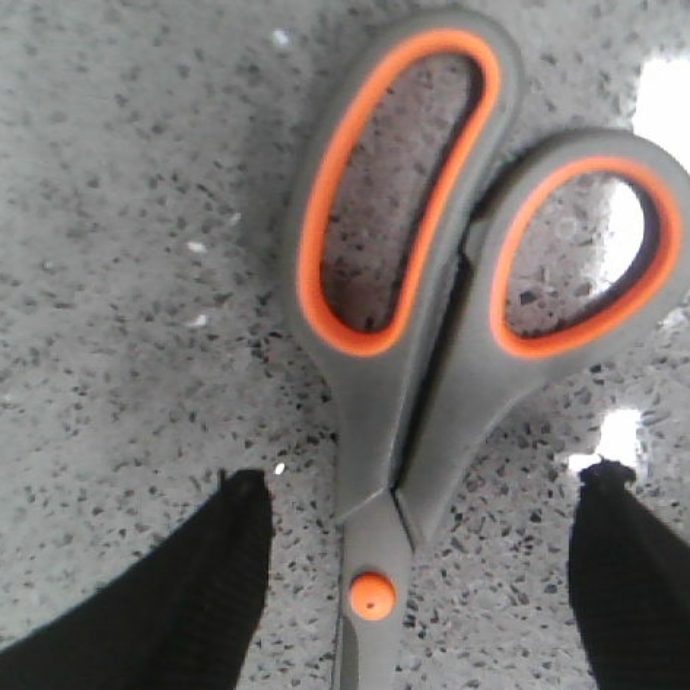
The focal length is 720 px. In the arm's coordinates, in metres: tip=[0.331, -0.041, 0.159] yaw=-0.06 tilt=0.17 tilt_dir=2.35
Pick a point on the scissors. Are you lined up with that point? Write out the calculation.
Scissors: pixel (420, 385)
Where the gripper would land: (441, 436)
Gap right in the image ≈ -0.005 m
Gap up in the image ≈ 0.011 m
Image right, in the arm's axes = (cos(yaw), sin(yaw)) = (cos(-0.06), sin(-0.06)) = (0.998, -0.060)
Image up, in the arm's axes = (-sin(yaw), cos(yaw)) = (0.060, 0.998)
Move = gap right × image right + gap up × image up = -0.005 × (0.998, -0.060) + 0.011 × (0.060, 0.998) = (-0.004, 0.011) m
Target = tip + move = (0.331, -0.041) + (-0.004, 0.011) = (0.327, -0.030) m
Length of the move = √((-0.004)² + 0.011²) = 0.012 m
Lined up (within 0.02 m)? 0.012 < 0.02, so yes
